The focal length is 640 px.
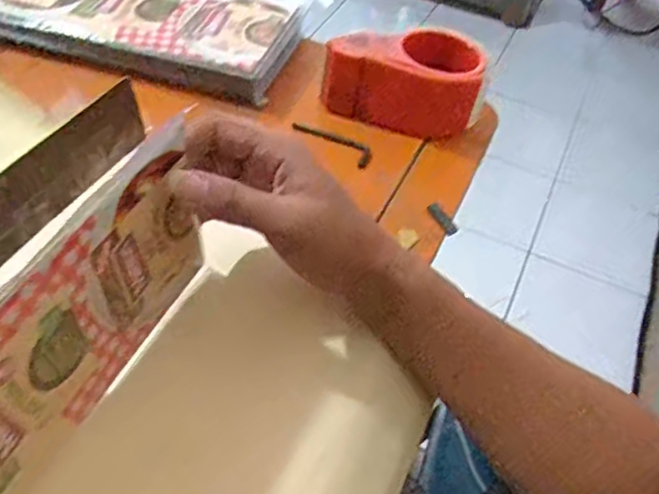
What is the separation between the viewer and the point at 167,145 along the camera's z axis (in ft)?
1.121

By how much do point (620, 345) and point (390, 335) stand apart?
137.4 centimetres

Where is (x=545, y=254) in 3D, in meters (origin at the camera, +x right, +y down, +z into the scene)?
(0.549, 0.020, 1.617)

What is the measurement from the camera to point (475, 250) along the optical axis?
5.601 feet

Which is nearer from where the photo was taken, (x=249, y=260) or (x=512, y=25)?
(x=249, y=260)

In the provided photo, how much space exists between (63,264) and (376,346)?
0.207 m

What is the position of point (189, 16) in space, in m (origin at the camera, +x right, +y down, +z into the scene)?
(-0.134, -0.221, 0.609)

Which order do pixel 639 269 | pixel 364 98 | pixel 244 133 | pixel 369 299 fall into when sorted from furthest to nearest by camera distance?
pixel 639 269 → pixel 364 98 → pixel 369 299 → pixel 244 133

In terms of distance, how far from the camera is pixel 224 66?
1.822 ft

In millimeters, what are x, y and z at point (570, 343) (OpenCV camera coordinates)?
(624, 249, 1641)

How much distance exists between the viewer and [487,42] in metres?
2.753

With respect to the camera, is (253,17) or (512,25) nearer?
(253,17)

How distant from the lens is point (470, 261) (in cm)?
174.1

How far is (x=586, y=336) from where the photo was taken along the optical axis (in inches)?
63.96

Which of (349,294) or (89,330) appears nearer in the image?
(89,330)

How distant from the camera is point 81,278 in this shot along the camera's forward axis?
31.5 centimetres

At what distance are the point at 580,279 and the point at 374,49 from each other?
1228mm

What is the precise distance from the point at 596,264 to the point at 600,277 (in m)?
0.032

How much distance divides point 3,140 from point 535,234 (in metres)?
1.359

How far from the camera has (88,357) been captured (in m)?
0.345

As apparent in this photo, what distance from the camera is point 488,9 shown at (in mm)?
2597

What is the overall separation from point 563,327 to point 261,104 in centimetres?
133.2

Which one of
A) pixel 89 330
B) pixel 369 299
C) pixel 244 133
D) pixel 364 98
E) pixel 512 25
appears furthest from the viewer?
pixel 512 25
